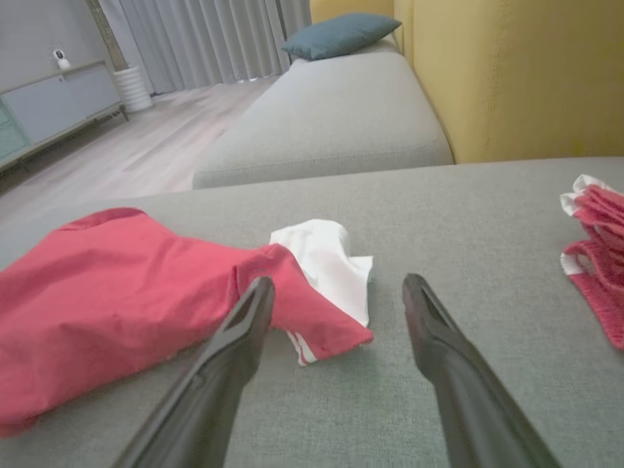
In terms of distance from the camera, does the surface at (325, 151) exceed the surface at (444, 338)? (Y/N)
Y.
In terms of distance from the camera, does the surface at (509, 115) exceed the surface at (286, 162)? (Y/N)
N.
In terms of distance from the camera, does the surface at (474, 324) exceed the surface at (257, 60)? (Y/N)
N.
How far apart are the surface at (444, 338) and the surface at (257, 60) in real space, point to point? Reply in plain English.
approx 4.07 m
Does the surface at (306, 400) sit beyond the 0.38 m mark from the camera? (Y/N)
N.
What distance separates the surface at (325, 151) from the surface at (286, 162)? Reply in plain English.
Roughly 0.08 m in a straight line.
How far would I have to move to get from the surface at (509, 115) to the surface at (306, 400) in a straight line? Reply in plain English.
Around 0.52 m, point to point.
